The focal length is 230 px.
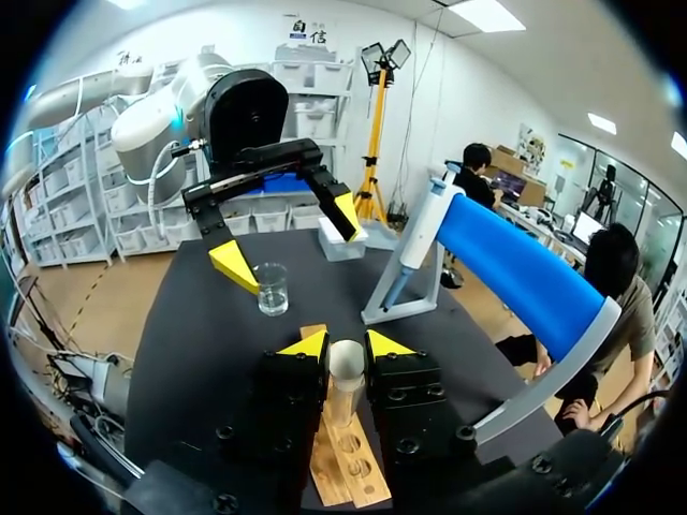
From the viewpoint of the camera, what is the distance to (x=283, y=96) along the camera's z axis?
5.64 inches

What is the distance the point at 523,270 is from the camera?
0.17m

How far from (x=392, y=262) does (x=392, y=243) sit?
0.29 m

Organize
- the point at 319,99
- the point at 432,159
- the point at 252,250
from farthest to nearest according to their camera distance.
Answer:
the point at 432,159
the point at 319,99
the point at 252,250

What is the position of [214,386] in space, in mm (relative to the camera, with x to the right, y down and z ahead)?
(-206, 209, 257)

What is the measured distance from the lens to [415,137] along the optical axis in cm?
234.5

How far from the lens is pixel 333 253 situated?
0.57 m

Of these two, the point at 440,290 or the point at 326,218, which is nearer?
the point at 440,290

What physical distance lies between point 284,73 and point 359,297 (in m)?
1.71

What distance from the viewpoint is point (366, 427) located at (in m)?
0.24

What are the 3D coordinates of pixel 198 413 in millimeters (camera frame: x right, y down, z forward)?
(-218, 237, 209)

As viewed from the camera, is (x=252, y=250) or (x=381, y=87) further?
(x=381, y=87)

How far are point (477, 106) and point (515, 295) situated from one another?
3.35 metres

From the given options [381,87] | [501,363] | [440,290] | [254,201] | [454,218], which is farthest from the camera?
[254,201]

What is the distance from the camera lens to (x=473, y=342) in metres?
0.37

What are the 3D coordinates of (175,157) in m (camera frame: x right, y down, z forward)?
(-0.171, -0.093, 0.162)

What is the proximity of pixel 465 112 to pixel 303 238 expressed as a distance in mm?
2966

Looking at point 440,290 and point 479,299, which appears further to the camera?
point 479,299

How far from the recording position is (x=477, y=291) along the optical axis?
172.5 cm

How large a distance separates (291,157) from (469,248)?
21.3 cm

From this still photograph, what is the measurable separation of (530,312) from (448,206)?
0.16 metres

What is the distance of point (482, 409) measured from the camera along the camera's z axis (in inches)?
9.79

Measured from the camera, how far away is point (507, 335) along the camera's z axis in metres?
1.30
